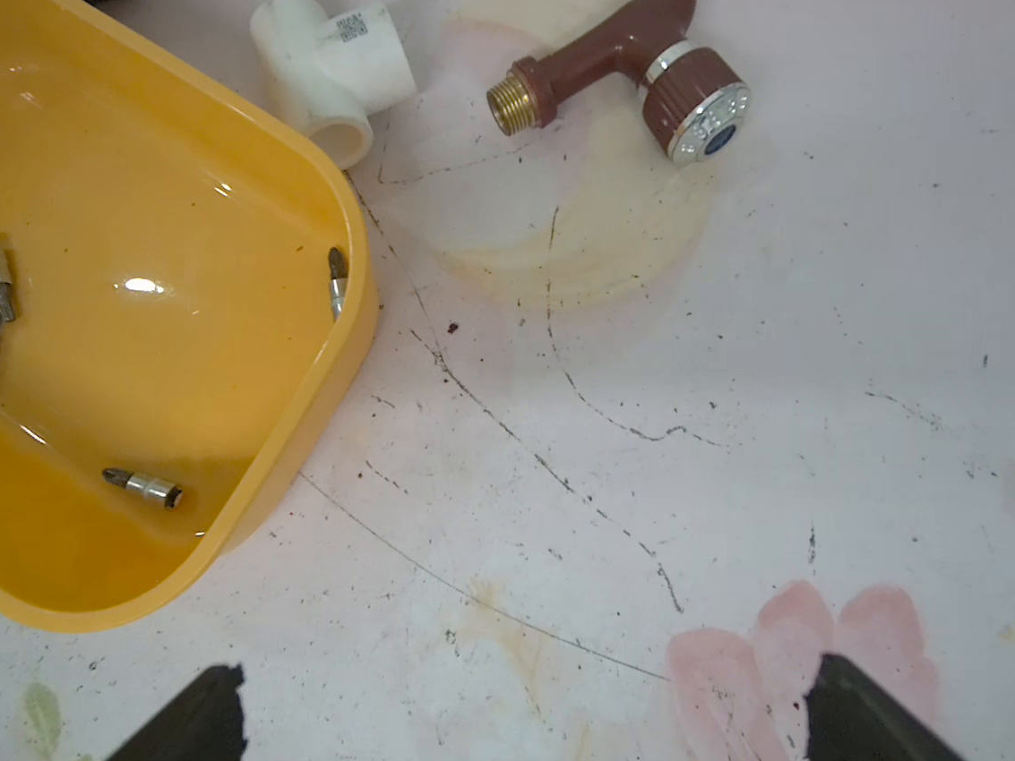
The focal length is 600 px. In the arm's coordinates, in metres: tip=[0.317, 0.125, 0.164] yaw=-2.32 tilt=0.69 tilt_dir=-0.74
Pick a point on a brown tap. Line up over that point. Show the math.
Brown tap: pixel (635, 68)
Going straight down, the gripper lands at: (526, 578)
Offset right in the image ≈ 0.045 m
Offset up in the image ≈ 0.194 m
Image right, in the arm's axes = (cos(yaw), sin(yaw)) = (cos(-2.32), sin(-2.32)) = (-0.681, -0.732)
Image up, in the arm's axes = (-sin(yaw), cos(yaw)) = (0.732, -0.681)
Move = offset right × image right + offset up × image up = 0.045 × (-0.681, -0.732) + 0.194 × (0.732, -0.681) = (0.111, -0.165) m
Target = tip + move = (0.317, 0.125) + (0.111, -0.165) = (0.428, -0.040) m
Length of the move = √(0.111² + (-0.165)²) = 0.199 m
Lined up before moving (within 0.02 m)? 0.199 ≥ 0.02, so no
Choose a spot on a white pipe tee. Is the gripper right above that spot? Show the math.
White pipe tee: pixel (332, 57)
Going straight down, the gripper lands at: (526, 578)
Offset right in the image ≈ -0.078 m
Offset up in the image ≈ 0.187 m
Image right, in the arm's axes = (cos(yaw), sin(yaw)) = (cos(-2.32), sin(-2.32)) = (-0.681, -0.732)
Image up, in the arm's axes = (-sin(yaw), cos(yaw)) = (0.732, -0.681)
Move = offset right × image right + offset up × image up = -0.078 × (-0.681, -0.732) + 0.187 × (0.732, -0.681) = (0.190, -0.070) m
Target = tip + move = (0.317, 0.125) + (0.190, -0.070) = (0.507, 0.055) m
Length of the move = √(0.190² + (-0.070)²) = 0.202 m
Lined up (within 0.02 m)? 0.202 ≥ 0.02, so no
